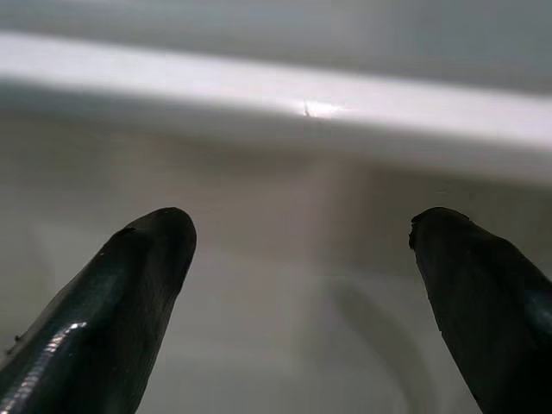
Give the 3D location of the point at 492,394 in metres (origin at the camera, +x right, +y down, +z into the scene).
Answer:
(0.040, 0.035, 0.064)

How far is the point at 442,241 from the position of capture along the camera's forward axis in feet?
0.273

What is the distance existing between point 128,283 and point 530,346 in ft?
0.230

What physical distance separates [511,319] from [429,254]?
1.08 inches

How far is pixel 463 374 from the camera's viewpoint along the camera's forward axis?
72mm

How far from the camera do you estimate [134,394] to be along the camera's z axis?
6.6 centimetres

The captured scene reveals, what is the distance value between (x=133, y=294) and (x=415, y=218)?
7.0cm

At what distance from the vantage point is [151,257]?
0.071 m

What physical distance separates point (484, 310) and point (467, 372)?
1.5 cm

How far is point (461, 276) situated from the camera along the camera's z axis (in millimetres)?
73

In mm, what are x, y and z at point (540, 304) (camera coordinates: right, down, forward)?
(45, 17, 59)

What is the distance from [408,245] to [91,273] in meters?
0.084

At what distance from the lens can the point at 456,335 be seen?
7.4 centimetres

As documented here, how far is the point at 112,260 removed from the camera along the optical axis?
66 millimetres

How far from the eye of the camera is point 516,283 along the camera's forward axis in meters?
0.062

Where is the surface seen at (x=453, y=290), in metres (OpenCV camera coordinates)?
(0.039, 0.019, 0.076)

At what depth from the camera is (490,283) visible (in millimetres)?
65
